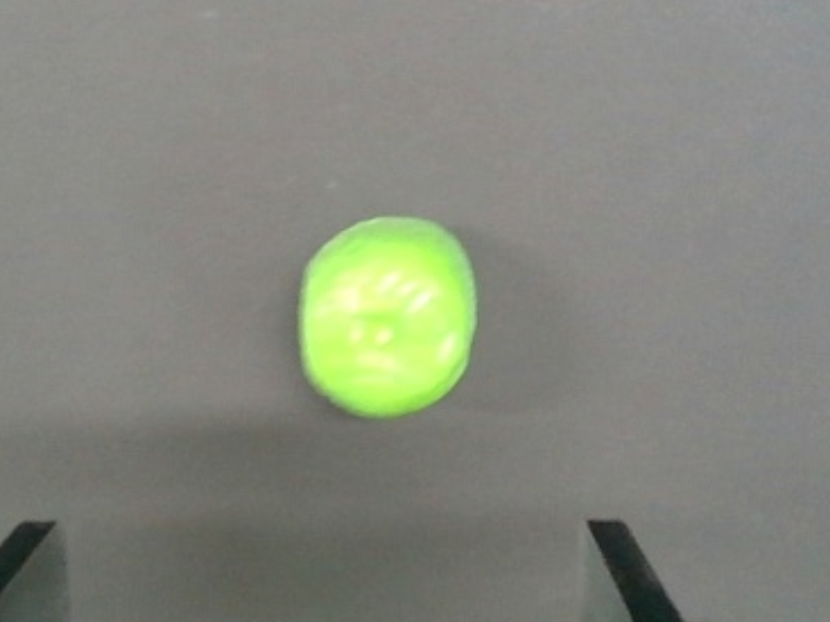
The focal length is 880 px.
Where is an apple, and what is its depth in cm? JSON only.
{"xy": [390, 317], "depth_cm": 30.0}
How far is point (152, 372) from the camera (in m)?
0.382
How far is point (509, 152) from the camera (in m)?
0.358
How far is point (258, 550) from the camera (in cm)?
39.1
